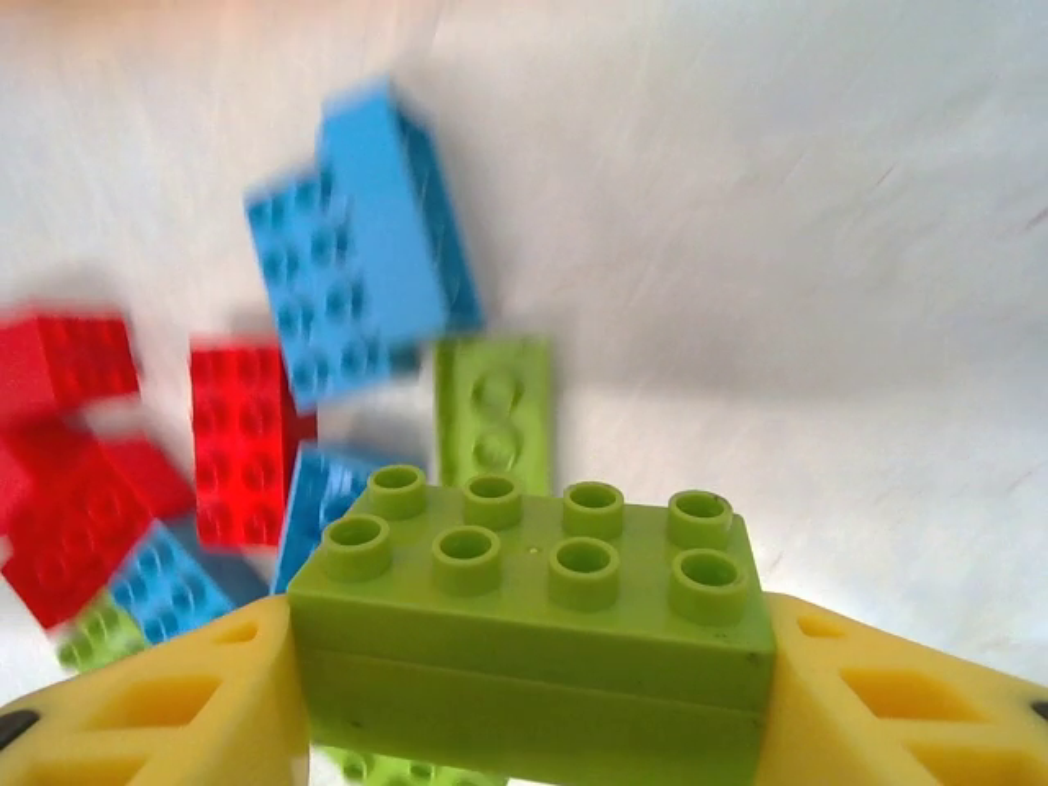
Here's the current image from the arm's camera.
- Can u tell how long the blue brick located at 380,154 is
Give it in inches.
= 2.6
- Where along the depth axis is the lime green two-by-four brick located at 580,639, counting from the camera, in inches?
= 2.9
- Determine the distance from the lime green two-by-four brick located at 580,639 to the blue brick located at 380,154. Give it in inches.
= 5.2
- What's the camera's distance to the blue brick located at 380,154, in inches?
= 6.3
